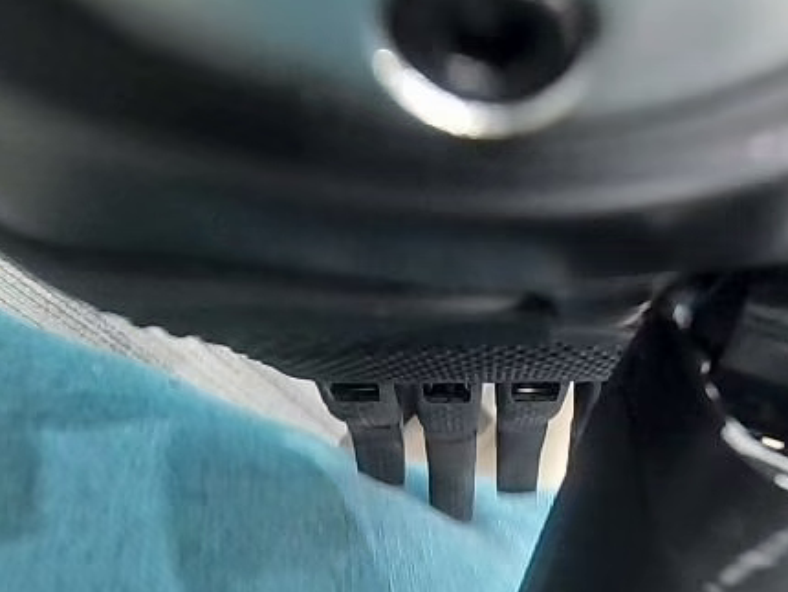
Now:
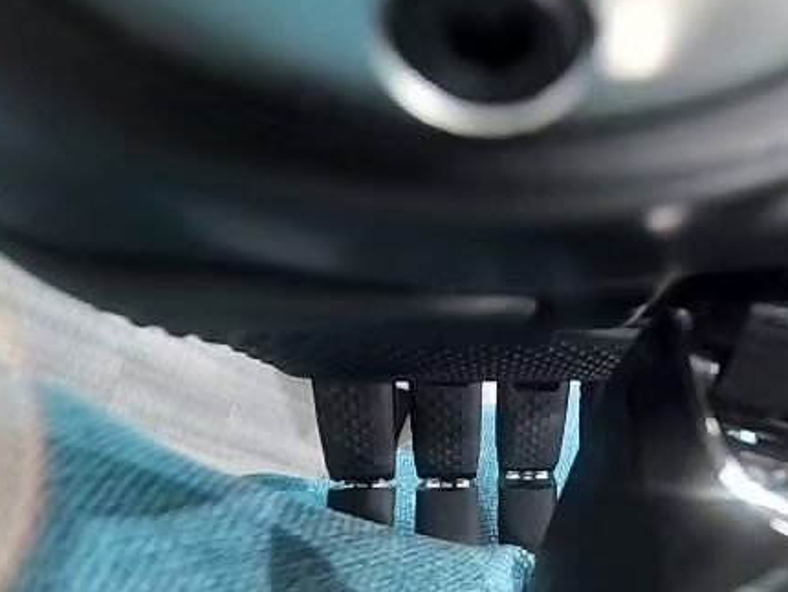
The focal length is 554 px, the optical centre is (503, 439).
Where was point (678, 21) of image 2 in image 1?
moved
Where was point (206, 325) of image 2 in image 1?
on the gripper
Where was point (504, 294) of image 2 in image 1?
on the gripper
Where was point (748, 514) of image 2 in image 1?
moved
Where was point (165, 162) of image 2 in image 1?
on the gripper
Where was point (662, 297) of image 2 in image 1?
on the gripper
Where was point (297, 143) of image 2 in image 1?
on the gripper
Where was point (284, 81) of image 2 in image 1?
on the gripper
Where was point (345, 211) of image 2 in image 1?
on the gripper
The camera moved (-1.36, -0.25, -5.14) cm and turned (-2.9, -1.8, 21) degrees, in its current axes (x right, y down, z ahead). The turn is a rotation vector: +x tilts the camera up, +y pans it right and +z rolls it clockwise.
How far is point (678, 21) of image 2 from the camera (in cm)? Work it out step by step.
Same point in image 1: it moved, so can't triangulate
Estimated depth ≈ 4.2 cm
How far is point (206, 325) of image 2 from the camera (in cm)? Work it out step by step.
Same point in image 1: it moves with the camera, so can't triangulate
Estimated depth ≈ 6.9 cm
